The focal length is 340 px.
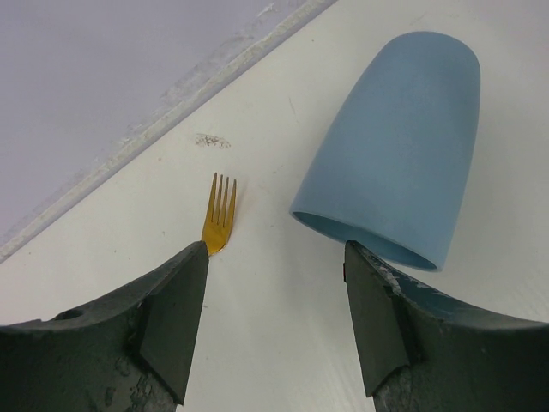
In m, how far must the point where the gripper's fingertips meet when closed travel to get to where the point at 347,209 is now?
0.04

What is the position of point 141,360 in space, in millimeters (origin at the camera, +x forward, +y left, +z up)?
(77, 32, -36)

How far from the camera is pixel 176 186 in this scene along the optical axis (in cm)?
26.9

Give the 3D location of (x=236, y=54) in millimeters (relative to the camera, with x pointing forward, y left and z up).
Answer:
(256, 33, 116)

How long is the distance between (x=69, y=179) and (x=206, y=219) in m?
0.14

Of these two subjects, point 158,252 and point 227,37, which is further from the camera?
point 158,252

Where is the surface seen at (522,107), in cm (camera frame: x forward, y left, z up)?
(18.4, -13.6, 5.4)

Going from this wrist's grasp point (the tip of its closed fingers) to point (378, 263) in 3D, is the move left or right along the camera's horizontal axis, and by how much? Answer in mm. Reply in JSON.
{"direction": "right", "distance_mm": 36}

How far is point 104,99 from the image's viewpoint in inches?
9.53

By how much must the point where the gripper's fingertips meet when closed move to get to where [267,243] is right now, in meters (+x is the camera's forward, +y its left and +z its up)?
(0.079, 0.006, -0.007)

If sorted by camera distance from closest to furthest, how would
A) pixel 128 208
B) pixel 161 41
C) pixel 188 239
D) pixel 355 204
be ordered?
pixel 355 204 < pixel 161 41 < pixel 188 239 < pixel 128 208

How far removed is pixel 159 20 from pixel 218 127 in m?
0.08

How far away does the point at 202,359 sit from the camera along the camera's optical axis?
0.751 ft

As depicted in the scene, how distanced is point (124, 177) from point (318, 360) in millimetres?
219

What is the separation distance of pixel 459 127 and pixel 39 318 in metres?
0.36

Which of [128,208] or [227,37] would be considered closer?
[227,37]

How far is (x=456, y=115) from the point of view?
14.7 centimetres

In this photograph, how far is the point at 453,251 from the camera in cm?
18.4

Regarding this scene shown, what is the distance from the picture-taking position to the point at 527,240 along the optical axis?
6.74 inches

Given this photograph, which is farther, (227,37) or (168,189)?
(168,189)

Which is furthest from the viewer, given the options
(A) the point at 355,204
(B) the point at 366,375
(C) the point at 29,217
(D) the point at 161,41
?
(C) the point at 29,217

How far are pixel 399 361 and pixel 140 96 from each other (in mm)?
247

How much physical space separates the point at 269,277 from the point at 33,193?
0.738 ft

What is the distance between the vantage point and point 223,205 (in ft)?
0.80

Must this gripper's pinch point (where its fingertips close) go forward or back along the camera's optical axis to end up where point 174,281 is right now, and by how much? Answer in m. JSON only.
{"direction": "back", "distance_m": 0.048}

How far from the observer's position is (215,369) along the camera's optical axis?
22.4cm

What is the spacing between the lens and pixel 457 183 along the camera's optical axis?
146 mm
